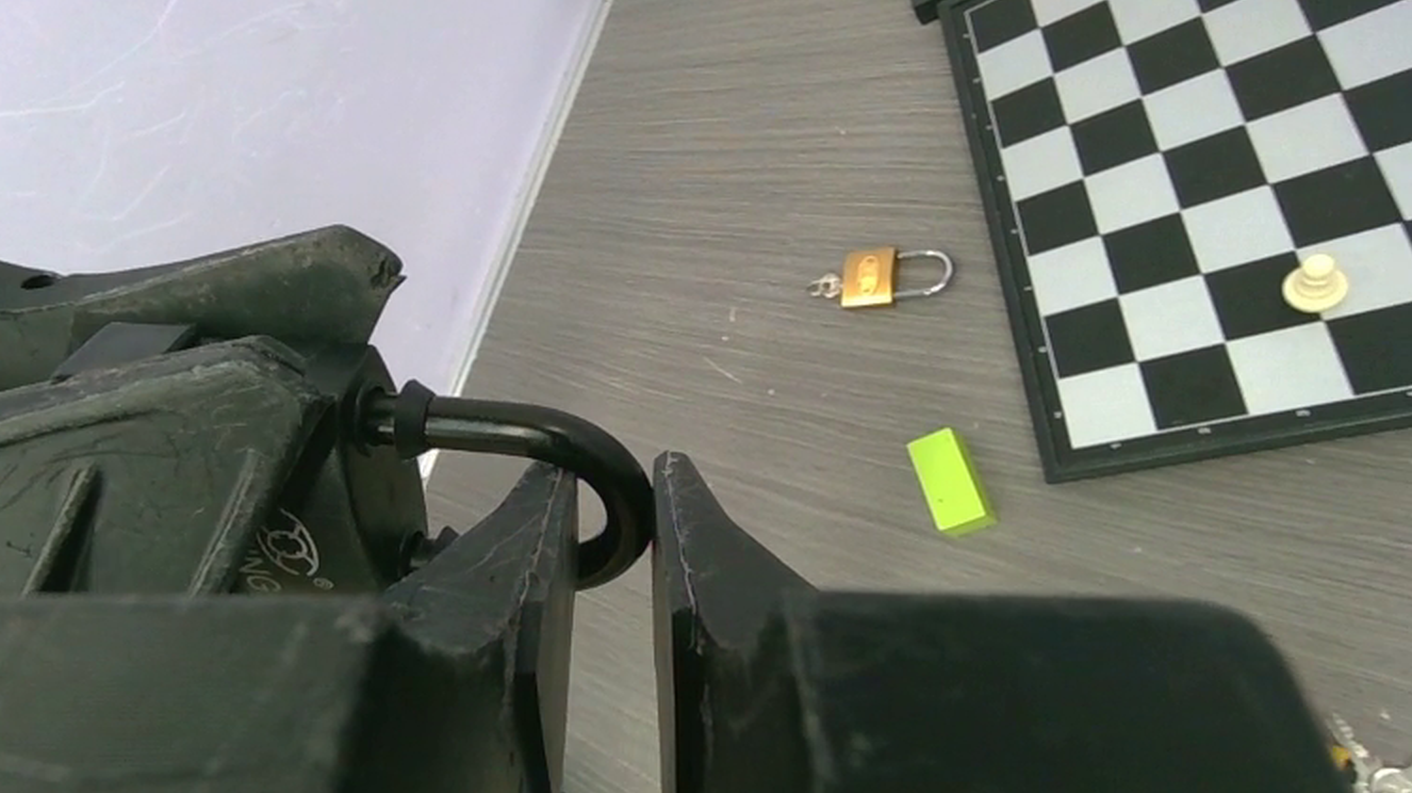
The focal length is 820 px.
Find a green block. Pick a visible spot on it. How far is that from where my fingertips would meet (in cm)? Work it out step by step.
Where the fingertips would meet: pixel (612, 469), depth ≈ 14.9 cm
Green block: pixel (954, 492), depth ≈ 41.2 cm
Forward = object depth - fingertip depth = 41.2 - 14.9 = 26.3 cm
Right of the fingertips ≈ 16.8 cm
Down from the fingertips ≈ 4.2 cm
Straight-line distance = √(forward² + right² + down²) = √(26.3² + 16.8² + 4.2²) = 31.5 cm
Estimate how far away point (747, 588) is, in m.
0.08
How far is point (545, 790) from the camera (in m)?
0.08
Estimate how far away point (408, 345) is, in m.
0.74
